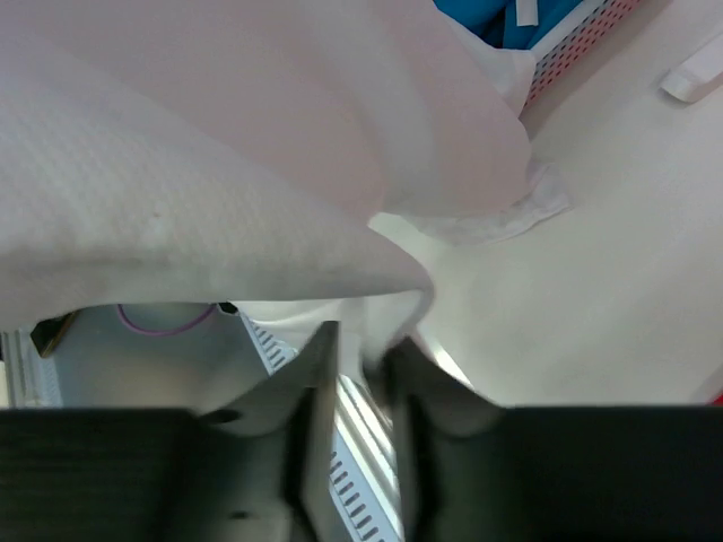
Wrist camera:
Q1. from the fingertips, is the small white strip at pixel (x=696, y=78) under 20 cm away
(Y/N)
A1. N

